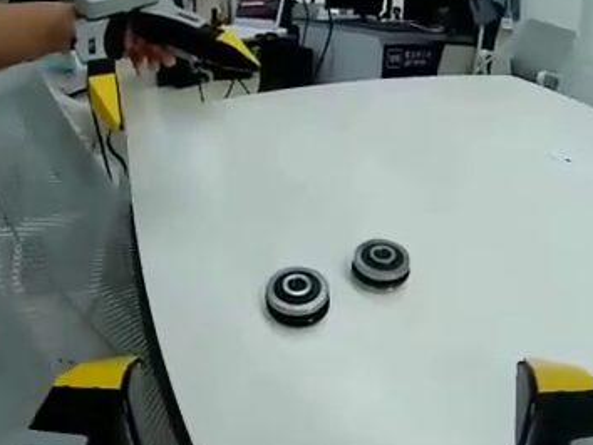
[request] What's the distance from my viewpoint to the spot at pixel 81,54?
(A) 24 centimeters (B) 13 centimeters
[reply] A
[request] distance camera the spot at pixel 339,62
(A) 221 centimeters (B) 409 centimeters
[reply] A
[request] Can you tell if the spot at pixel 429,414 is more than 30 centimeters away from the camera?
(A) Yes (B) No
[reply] B
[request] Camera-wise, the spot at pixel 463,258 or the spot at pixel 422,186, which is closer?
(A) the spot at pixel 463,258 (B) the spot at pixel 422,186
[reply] A
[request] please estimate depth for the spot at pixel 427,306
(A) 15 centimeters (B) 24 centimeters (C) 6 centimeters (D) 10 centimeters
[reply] B
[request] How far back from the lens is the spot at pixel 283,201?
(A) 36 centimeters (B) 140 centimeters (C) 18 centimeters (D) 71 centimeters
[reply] A
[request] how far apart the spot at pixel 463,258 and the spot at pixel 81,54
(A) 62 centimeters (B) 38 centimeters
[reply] B
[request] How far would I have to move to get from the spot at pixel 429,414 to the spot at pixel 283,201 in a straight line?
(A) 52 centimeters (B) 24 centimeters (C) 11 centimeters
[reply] B
